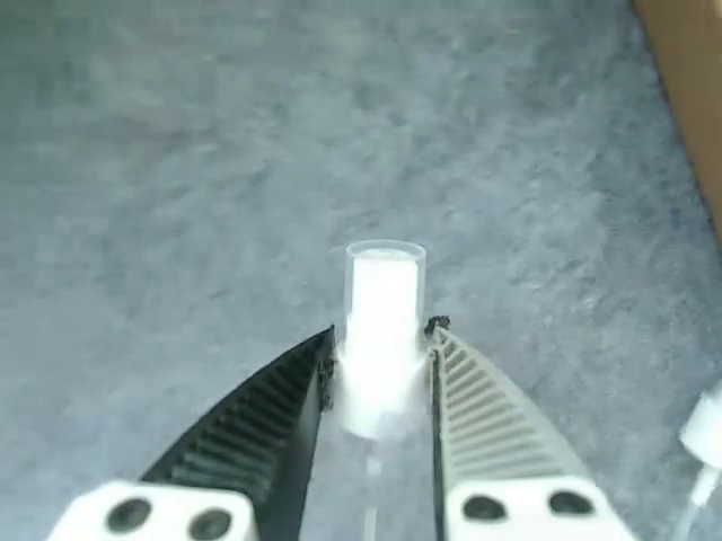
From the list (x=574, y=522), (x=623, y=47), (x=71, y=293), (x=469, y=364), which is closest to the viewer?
(x=574, y=522)

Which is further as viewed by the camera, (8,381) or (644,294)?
(8,381)

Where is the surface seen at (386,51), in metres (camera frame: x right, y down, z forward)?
(0.008, -0.065, 0.150)

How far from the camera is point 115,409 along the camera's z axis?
0.203 meters

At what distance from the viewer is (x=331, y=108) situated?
0.157m

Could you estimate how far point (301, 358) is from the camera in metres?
0.123

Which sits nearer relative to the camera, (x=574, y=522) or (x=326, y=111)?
(x=574, y=522)

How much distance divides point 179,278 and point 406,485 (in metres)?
0.112

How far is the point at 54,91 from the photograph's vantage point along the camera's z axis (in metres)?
0.172

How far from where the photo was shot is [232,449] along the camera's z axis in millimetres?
92

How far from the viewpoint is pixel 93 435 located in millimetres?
209

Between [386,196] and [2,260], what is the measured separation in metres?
0.150

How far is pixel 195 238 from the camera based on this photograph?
17.8 centimetres

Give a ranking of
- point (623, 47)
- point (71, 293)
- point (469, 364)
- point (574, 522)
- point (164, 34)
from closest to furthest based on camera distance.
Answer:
point (574, 522)
point (469, 364)
point (623, 47)
point (164, 34)
point (71, 293)

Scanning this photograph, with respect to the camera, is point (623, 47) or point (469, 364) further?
point (623, 47)

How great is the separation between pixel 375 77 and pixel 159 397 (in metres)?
0.142

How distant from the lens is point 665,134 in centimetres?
14.4

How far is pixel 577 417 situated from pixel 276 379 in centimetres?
11.0

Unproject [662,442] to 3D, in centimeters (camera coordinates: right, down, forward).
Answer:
(9.9, 5.7, 16.8)

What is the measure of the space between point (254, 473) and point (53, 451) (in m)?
0.174

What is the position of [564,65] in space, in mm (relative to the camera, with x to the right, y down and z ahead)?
(57, -57, 143)

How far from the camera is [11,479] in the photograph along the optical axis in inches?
8.79
